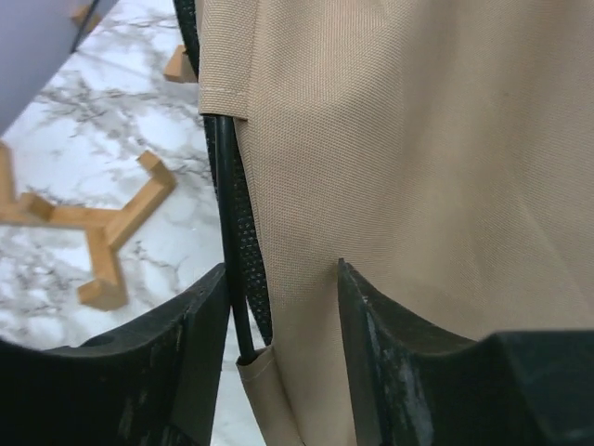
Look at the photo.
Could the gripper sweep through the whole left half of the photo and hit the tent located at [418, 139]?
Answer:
No.
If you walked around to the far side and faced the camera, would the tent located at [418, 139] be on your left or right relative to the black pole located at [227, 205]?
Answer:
Left.
